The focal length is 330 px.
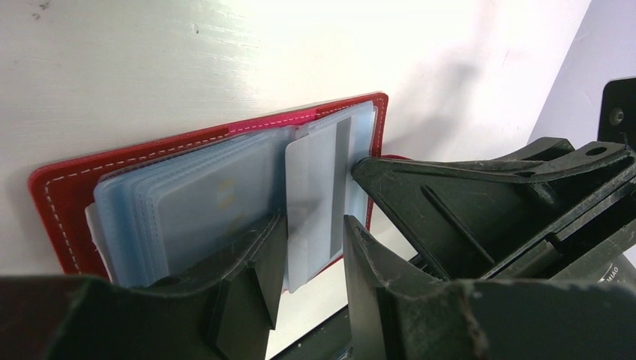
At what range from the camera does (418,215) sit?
162 millimetres

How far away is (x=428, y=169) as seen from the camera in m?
0.159

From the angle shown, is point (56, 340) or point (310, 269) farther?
point (310, 269)

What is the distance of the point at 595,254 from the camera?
14.1 cm

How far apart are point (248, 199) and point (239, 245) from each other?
34 mm

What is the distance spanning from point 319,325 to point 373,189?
0.143 metres

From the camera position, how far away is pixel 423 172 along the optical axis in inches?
6.28

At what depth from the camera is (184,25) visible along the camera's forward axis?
0.092 meters

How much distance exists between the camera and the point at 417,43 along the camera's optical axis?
186 millimetres

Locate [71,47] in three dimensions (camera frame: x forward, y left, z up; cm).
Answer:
(7.6, 6.0, 3.2)

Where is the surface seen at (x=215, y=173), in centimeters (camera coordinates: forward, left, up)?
(11.3, 3.7, 0.4)

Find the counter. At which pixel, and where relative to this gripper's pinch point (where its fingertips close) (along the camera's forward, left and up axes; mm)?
[187, 61], offset (-52, 36, 53)

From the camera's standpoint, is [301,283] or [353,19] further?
[301,283]

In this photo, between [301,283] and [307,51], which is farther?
[301,283]

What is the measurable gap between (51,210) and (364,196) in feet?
0.498

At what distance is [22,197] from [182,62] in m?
0.054

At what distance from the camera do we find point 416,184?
16.2cm

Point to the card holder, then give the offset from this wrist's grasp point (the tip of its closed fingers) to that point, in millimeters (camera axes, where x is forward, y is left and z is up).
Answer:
(60, 195), offset (-64, 65, 13)

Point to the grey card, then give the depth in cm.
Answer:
[318, 188], 16.2 cm

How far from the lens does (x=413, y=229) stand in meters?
0.163
